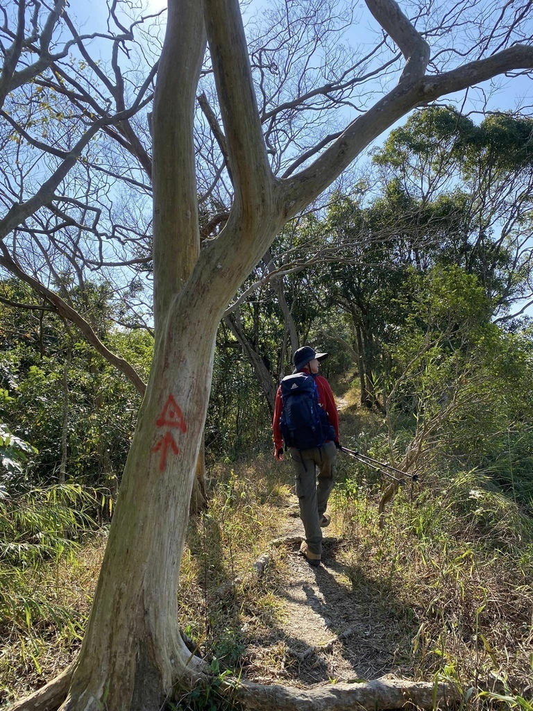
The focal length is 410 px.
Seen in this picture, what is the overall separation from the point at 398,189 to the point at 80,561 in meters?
12.0

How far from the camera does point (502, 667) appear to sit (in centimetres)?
243

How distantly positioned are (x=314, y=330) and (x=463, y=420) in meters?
9.98

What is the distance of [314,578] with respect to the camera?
12.6 feet

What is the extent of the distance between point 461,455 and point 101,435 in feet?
15.9

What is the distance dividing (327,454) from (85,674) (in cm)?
260

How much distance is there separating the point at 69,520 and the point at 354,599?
2459 mm

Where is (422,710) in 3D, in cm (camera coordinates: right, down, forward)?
(86, 195, 227)

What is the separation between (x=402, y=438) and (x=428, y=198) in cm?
720

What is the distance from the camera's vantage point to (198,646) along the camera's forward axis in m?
2.46

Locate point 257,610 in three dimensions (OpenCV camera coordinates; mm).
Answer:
(-73, 1981, 3197)

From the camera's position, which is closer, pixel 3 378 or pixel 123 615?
pixel 123 615

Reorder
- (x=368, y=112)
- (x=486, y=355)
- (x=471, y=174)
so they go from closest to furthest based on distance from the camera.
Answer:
(x=368, y=112)
(x=486, y=355)
(x=471, y=174)

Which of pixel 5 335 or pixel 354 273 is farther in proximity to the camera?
pixel 354 273

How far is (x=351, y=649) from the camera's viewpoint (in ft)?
9.42

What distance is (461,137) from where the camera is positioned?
10930 mm

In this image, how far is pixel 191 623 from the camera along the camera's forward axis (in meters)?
2.91

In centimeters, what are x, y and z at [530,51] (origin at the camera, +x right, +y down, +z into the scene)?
(174, -200, 271)

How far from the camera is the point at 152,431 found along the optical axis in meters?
2.25

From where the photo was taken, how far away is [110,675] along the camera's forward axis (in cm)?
205

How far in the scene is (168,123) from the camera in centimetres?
268

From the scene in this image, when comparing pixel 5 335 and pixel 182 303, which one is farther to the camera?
pixel 5 335

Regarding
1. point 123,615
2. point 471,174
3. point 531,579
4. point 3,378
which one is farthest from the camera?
point 471,174
